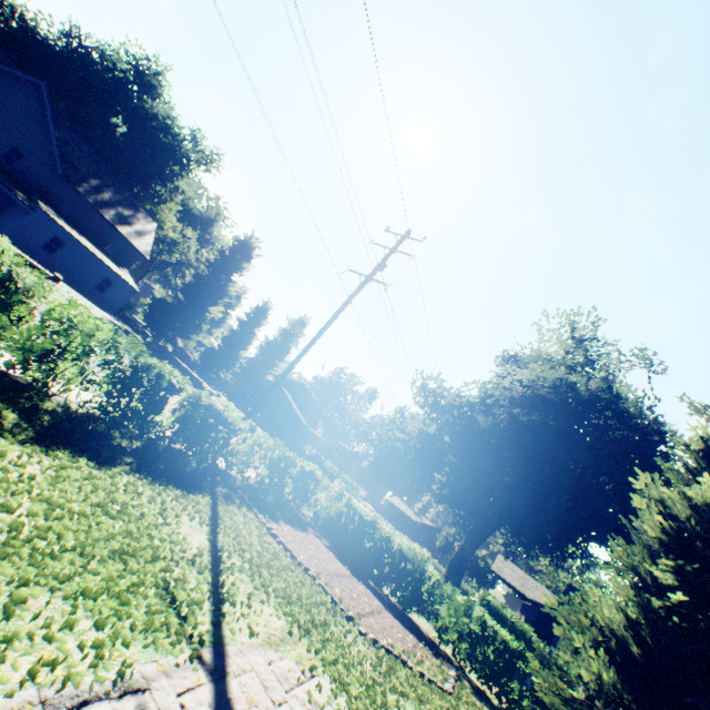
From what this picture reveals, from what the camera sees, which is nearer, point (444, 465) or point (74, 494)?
point (74, 494)

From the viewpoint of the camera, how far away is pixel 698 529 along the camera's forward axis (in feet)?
29.0

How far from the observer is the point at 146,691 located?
10.0 ft

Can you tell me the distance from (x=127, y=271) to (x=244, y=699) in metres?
44.1

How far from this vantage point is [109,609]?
11.3ft

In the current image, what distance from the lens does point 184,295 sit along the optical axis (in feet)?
117

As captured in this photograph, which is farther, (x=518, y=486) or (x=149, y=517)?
(x=518, y=486)

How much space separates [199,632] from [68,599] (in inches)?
62.2

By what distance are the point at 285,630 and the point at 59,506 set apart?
3811 mm

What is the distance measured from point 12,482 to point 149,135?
200 ft

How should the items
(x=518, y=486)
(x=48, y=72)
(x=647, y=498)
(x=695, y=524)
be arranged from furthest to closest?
(x=48, y=72) → (x=518, y=486) → (x=647, y=498) → (x=695, y=524)

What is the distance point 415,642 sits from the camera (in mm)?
10320

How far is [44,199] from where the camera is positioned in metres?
31.3

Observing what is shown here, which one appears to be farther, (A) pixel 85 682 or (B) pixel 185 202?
(B) pixel 185 202

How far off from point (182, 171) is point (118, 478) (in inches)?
2196

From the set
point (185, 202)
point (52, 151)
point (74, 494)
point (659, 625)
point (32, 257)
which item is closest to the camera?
point (74, 494)

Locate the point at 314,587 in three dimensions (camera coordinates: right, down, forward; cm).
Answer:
(-92, 528, 807)

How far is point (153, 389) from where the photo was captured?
770 centimetres

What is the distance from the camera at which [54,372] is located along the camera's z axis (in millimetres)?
6406

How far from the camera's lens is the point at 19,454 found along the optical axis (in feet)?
15.2

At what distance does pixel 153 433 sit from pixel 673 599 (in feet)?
43.1

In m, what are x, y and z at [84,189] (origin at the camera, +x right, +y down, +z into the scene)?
(-25.94, -15.93, 34.09)

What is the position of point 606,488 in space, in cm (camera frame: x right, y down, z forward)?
(1826, 971, 2580)
